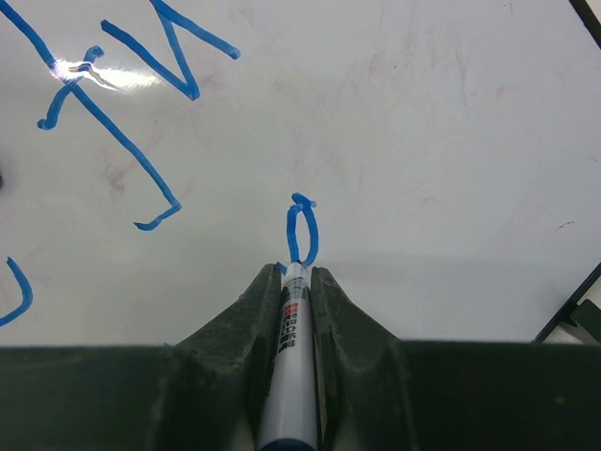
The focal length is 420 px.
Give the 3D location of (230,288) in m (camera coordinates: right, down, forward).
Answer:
(-0.029, 0.026, 0.176)

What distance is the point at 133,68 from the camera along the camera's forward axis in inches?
5.79

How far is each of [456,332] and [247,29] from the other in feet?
0.550

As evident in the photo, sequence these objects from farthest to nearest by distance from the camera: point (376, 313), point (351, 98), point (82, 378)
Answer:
point (376, 313)
point (351, 98)
point (82, 378)

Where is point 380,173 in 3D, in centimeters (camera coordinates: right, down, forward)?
(3.4, -2.2, 17.7)

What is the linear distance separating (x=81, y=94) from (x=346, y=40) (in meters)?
0.099

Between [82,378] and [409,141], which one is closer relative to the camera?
[82,378]

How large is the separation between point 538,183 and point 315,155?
110 mm

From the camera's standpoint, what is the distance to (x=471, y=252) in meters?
0.197

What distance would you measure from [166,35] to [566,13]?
166 mm

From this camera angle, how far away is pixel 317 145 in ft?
0.551

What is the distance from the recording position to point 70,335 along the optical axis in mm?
167

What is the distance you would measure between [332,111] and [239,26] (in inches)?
1.82

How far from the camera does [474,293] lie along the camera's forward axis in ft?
0.668

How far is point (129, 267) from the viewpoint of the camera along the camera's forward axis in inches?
6.50

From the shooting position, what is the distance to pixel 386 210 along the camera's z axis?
182 mm

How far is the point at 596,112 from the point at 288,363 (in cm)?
19.4

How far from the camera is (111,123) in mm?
150

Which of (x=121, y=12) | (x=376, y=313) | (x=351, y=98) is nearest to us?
(x=121, y=12)

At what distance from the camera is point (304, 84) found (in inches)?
6.33

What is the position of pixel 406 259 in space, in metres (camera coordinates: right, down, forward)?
(0.048, 0.015, 0.190)

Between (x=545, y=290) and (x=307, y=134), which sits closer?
(x=307, y=134)

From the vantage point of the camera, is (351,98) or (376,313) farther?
(376,313)
